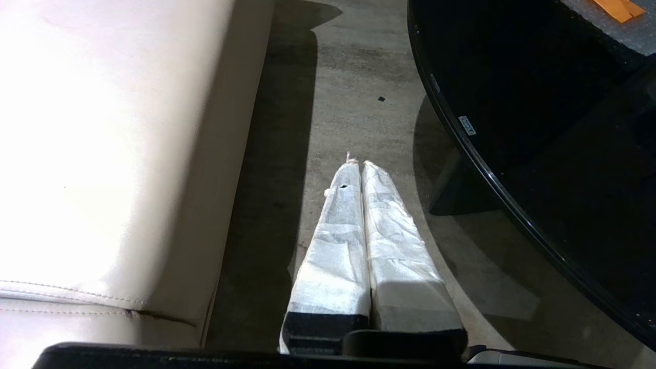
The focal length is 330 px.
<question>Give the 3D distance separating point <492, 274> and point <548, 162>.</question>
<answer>461 mm</answer>
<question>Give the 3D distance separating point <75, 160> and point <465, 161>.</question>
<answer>379 mm</answer>
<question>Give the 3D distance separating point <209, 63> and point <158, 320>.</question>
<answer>277 mm</answer>
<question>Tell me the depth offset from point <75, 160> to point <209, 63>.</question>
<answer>79 mm</answer>
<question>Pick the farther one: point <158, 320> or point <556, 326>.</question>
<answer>point <556, 326></answer>
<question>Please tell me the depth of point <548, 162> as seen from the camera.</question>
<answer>352 mm</answer>
